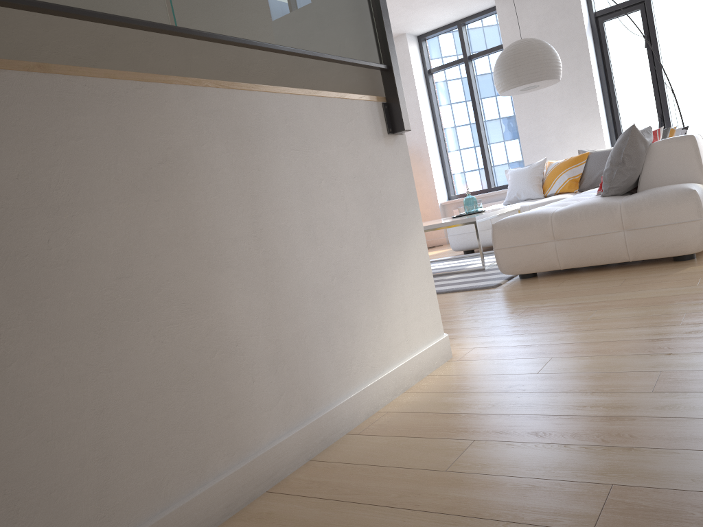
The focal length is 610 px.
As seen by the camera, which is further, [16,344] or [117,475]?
[117,475]

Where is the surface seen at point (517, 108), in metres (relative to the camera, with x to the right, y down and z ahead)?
(2.12, -1.98, 7.79)

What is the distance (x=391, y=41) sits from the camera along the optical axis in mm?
2284

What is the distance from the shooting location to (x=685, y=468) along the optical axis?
1.23 m

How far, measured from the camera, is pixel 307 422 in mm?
1703

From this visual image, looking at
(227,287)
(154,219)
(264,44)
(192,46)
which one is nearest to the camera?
(154,219)

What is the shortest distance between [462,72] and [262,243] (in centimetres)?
763

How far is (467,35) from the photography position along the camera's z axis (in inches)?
333

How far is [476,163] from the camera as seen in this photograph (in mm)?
8705

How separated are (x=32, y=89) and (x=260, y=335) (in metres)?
0.78

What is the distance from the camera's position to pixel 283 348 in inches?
65.8

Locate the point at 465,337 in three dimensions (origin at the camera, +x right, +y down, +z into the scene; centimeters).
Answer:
(52, 33, 276)

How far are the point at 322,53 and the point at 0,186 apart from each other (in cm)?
112

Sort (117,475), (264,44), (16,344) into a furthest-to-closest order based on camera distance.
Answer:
(264,44) → (117,475) → (16,344)

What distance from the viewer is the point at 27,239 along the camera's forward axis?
3.74 ft

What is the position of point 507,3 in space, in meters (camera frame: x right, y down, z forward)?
(1.96, -3.26, 7.63)

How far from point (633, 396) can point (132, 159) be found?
1.42 meters

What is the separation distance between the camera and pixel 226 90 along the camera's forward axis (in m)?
1.62

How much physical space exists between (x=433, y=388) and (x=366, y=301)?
0.39 meters

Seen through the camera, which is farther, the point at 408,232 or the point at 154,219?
the point at 408,232

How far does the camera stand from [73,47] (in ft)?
7.10

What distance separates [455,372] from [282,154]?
3.39 ft

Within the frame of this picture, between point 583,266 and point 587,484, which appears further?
point 583,266
